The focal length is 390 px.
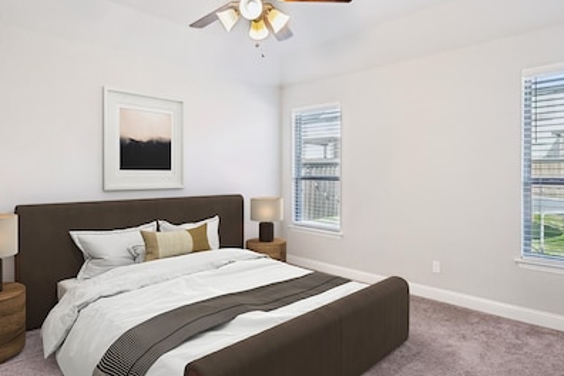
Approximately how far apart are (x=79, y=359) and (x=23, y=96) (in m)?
2.24

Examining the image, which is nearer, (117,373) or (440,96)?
(117,373)

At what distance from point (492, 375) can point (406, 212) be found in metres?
1.90

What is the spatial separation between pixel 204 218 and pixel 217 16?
229cm

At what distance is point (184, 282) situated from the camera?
287 cm

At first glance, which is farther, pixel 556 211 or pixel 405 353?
pixel 556 211

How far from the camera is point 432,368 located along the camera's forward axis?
2.65m

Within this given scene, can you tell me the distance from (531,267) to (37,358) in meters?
4.00

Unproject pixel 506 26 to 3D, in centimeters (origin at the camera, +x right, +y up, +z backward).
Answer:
(196, 142, -337)

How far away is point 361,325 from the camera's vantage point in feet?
8.18

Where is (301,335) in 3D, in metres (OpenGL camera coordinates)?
(0.10, -0.77, -2.05)

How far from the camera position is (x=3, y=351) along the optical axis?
2624mm

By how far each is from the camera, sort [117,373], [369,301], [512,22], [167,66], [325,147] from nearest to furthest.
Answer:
1. [117,373]
2. [369,301]
3. [512,22]
4. [167,66]
5. [325,147]

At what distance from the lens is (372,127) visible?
447 centimetres

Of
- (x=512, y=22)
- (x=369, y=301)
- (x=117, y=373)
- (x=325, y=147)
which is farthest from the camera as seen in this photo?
(x=325, y=147)

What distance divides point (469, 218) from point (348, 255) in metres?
1.53

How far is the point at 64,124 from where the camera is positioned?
3444 millimetres

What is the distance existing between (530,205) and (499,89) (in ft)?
3.57

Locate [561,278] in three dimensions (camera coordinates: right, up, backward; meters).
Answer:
(2.33, -0.75, -3.29)

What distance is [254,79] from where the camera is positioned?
5.02 meters

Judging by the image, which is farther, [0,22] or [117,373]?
[0,22]

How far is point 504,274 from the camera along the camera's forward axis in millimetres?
3573

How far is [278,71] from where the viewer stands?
5.21 metres
